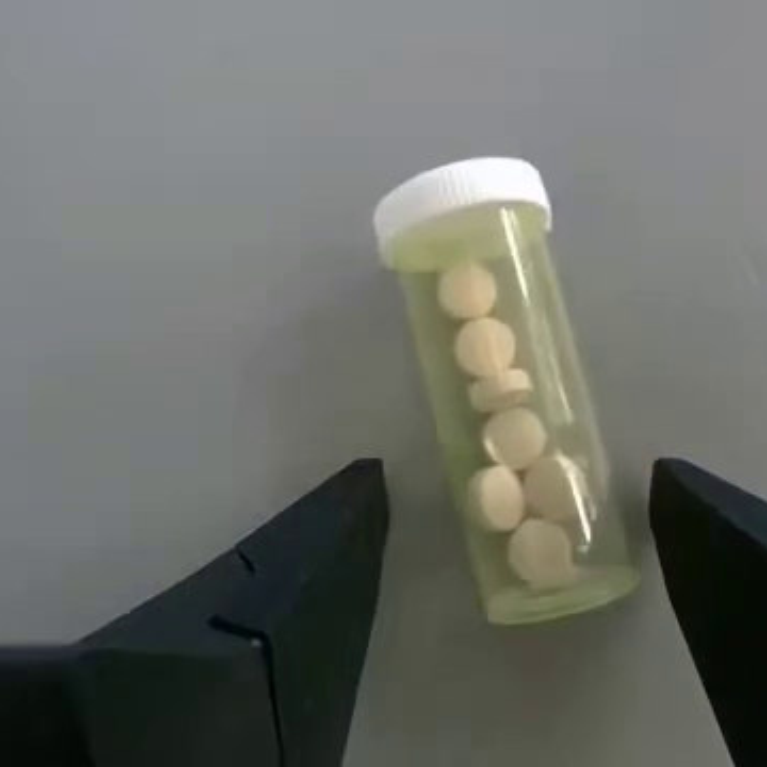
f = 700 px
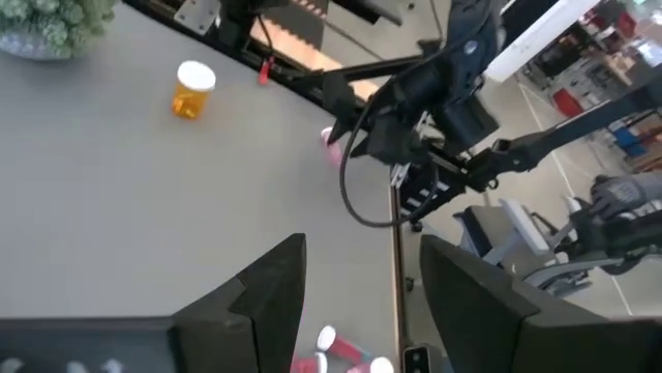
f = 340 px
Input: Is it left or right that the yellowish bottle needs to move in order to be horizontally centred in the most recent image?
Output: right
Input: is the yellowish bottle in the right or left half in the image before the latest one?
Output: right
